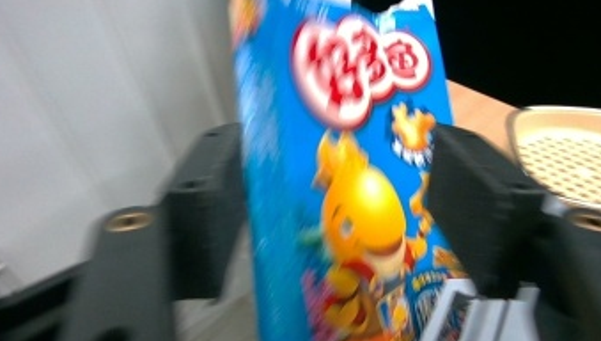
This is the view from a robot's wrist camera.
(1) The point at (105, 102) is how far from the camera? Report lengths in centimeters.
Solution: approx. 13.7 centimeters
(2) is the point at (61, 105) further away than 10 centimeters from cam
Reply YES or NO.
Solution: YES
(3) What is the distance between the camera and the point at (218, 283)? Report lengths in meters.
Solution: approx. 0.082 meters
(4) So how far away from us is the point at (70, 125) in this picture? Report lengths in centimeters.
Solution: approx. 12.9 centimeters
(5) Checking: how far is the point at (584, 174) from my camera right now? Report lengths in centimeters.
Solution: approx. 35.7 centimeters
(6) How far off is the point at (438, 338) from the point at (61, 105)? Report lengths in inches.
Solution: approx. 5.6 inches
